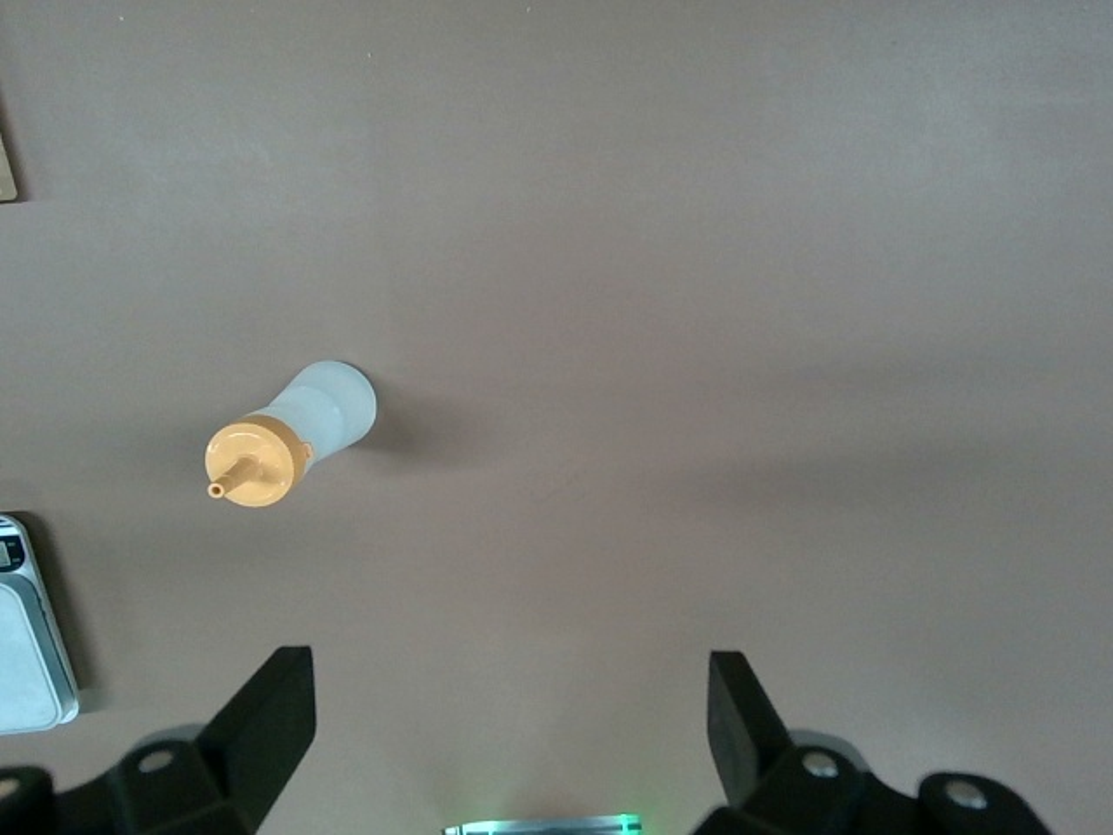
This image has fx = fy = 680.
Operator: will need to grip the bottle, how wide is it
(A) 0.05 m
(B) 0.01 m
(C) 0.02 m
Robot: A
